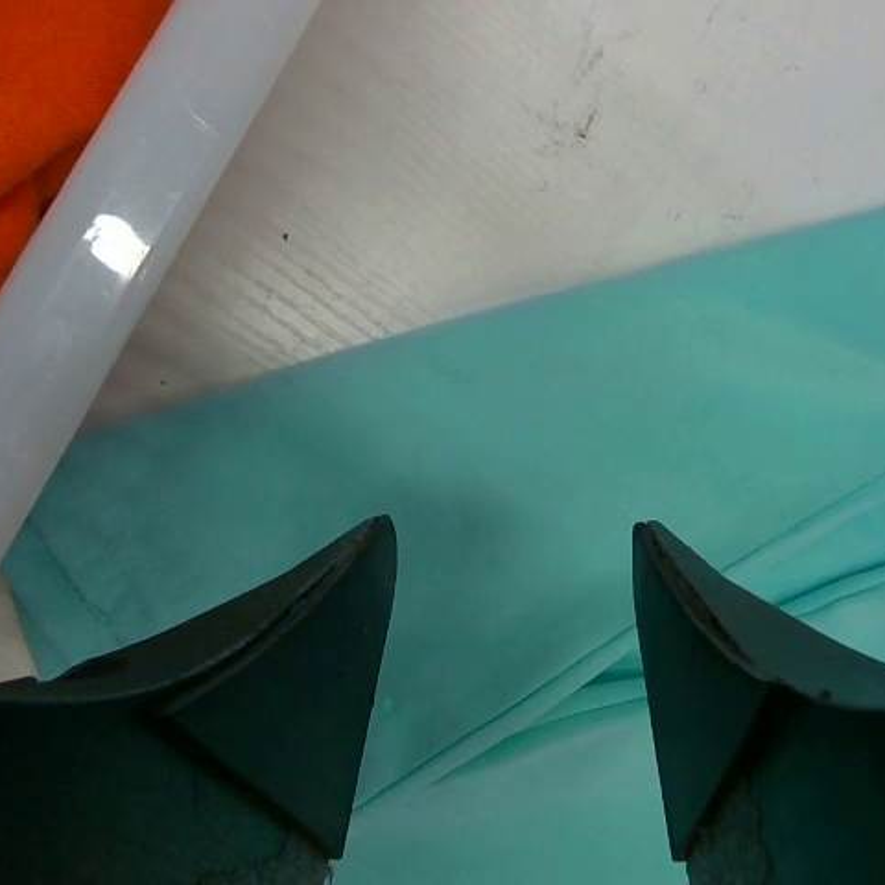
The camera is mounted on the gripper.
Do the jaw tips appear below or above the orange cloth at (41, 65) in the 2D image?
below

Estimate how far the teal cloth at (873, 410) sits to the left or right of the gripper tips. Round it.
right by 13 cm

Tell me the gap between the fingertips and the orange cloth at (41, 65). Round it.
11 cm

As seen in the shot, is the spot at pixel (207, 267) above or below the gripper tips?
above

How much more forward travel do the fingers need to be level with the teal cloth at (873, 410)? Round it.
11 cm

